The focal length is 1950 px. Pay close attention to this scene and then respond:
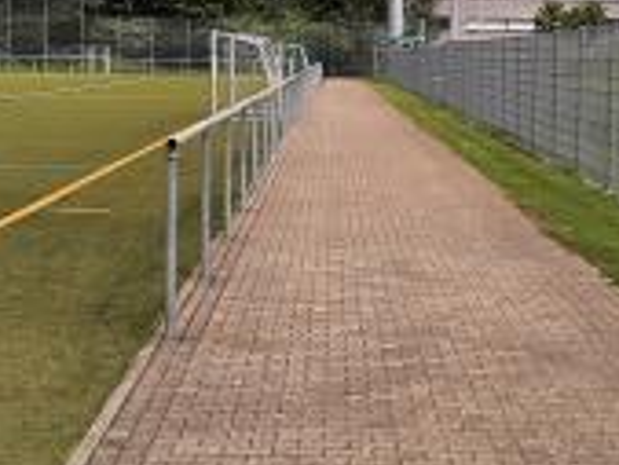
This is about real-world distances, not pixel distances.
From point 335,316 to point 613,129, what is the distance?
30.1 ft

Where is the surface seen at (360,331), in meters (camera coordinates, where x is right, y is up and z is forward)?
(0.27, -0.52, 10.21)

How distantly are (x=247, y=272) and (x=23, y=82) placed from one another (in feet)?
183

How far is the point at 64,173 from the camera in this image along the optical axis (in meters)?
21.7

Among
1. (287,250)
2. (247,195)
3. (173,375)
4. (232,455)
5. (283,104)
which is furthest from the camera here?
(283,104)

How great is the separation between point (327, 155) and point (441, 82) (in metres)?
21.2

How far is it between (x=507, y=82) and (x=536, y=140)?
4117 millimetres

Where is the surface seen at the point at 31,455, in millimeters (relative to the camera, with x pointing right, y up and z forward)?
(-1016, -814, 7222)

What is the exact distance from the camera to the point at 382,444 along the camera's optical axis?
292 inches

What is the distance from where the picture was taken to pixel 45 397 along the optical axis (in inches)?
330

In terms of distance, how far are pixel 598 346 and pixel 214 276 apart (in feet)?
10.8

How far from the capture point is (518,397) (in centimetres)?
840

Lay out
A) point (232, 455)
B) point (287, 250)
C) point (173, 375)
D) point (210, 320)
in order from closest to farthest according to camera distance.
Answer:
1. point (232, 455)
2. point (173, 375)
3. point (210, 320)
4. point (287, 250)

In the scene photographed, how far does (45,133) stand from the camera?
30559mm

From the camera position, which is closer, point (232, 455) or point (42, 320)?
point (232, 455)

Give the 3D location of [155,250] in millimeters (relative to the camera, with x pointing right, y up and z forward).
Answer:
(-1095, -128, 13981)

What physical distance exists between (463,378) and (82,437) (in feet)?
6.64

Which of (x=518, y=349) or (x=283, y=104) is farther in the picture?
(x=283, y=104)

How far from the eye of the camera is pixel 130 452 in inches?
285

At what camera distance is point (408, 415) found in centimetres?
800

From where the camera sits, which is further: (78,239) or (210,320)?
(78,239)

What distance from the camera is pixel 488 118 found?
33.5 m

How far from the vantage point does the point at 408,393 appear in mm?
8492
